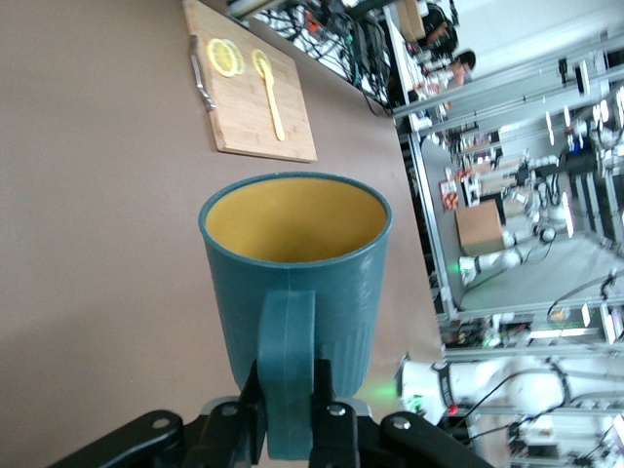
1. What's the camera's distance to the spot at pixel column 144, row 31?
Looks like 49.7 cm.
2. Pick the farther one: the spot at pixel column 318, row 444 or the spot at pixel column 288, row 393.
the spot at pixel column 288, row 393
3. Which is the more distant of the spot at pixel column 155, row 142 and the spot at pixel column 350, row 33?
The farther one is the spot at pixel column 350, row 33.
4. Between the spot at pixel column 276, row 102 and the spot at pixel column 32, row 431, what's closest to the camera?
Pretty sure it's the spot at pixel column 32, row 431.
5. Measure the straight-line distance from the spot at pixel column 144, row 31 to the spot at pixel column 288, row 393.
Around 54.1 cm.
